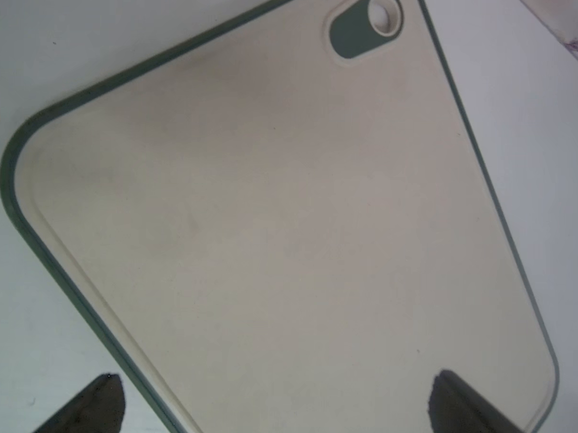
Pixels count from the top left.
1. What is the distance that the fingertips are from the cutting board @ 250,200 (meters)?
0.115 meters
